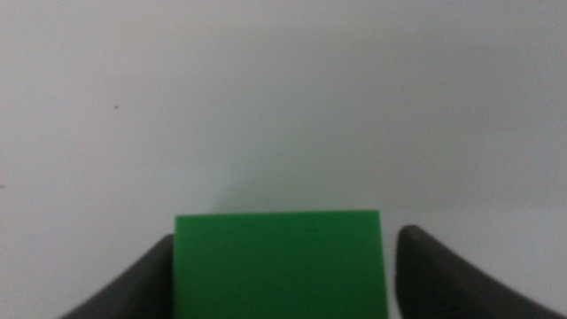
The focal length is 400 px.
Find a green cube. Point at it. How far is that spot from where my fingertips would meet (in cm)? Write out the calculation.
Where the fingertips would meet: pixel (300, 257), depth ≈ 11.9 cm
Green cube: pixel (275, 265), depth ≈ 10.1 cm
Ahead = object depth - fingertip depth = 10.1 - 11.9 = -1.8 cm
Right of the fingertips ≈ -0.7 cm
Down from the fingertips ≈ -0.3 cm
Distance = √(ahead² + right² + down²) = √((-1.8)² + (-0.7)² + (-0.3)²) = 2.0 cm
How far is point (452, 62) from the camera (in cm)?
18.1
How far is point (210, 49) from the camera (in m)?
0.174
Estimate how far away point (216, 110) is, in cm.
16.7
